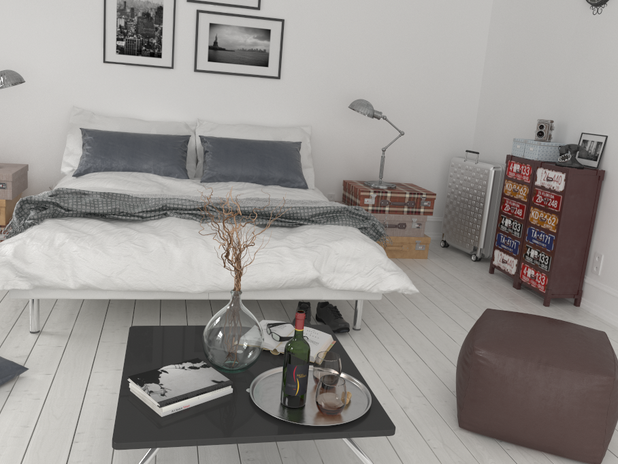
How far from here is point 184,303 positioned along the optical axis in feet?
11.7

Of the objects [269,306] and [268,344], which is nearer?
[268,344]

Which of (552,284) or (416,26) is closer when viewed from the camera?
(552,284)

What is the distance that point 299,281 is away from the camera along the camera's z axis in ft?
9.93

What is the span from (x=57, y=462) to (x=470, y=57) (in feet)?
15.6

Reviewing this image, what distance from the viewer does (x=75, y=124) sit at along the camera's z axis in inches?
182

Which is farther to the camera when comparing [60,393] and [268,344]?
[60,393]

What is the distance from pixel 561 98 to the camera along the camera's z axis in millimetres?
4402

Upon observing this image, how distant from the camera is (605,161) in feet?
13.0

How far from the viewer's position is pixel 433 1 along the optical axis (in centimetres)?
525

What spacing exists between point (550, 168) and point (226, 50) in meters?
2.69

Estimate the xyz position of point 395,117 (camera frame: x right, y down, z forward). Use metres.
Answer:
(0.78, -1.03, 5.42)

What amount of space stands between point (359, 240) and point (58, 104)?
2929 mm

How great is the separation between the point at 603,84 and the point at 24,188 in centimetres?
420

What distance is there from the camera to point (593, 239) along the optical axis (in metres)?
4.05

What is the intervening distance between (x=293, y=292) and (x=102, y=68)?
9.13 feet

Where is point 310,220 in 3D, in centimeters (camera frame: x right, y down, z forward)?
(1, -7, 350)

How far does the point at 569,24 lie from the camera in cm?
434

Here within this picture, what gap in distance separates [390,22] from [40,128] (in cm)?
304

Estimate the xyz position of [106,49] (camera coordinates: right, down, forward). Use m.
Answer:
(-1.60, -1.45, 4.75)

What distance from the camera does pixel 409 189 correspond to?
5001 mm

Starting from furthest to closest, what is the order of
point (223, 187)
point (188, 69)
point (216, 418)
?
1. point (188, 69)
2. point (223, 187)
3. point (216, 418)

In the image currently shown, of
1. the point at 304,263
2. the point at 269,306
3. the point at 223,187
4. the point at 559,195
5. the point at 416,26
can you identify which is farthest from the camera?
the point at 416,26
